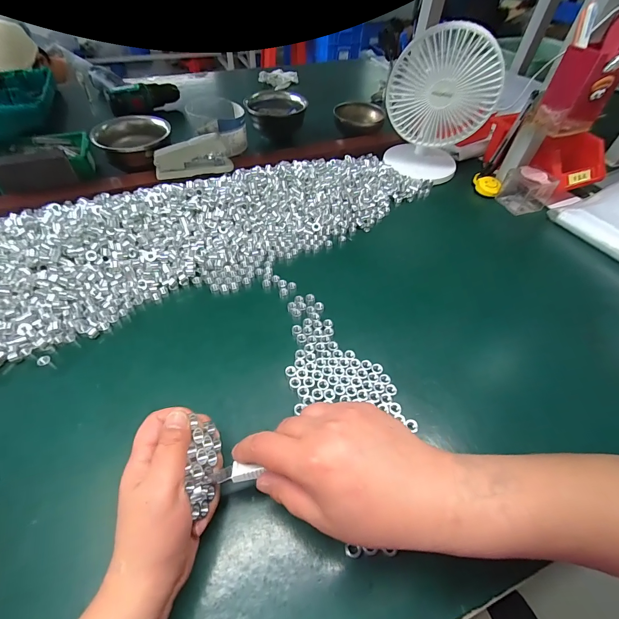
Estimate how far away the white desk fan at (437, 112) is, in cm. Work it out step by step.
Edges: (482, 26), (393, 168)
Physical size: about 28.1 cm
Apparent size = sqrt((482 - 393)^2 + (168 - 26)^2) = 168 px
Focal length: about 330 px
Depth = focal length * physical size / apparent size = 330 * 28.1 / 168 = 55.2 cm
